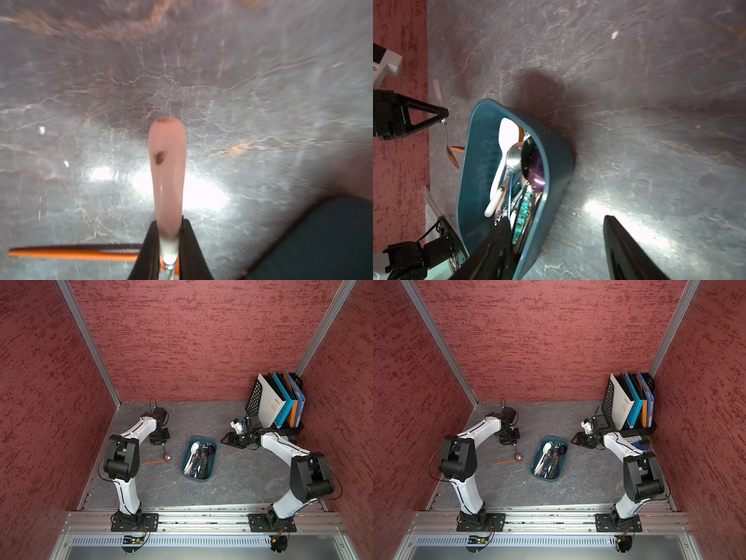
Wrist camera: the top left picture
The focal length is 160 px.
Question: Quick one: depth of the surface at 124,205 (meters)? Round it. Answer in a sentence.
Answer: The camera is separated from the surface at 124,205 by 0.14 meters.

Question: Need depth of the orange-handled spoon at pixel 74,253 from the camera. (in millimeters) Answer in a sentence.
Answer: The estimated depth of the orange-handled spoon at pixel 74,253 from the camera is 144 millimeters.

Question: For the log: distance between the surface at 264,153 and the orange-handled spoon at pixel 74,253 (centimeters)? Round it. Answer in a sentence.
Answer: distance from the surface at 264,153 to the orange-handled spoon at pixel 74,253 is roughly 20 centimeters

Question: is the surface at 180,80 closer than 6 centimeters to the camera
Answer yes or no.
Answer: No

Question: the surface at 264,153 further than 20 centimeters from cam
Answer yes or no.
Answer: No

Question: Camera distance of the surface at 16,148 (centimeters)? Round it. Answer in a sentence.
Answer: Measured from the camera, the surface at 16,148 is 11 centimeters away.

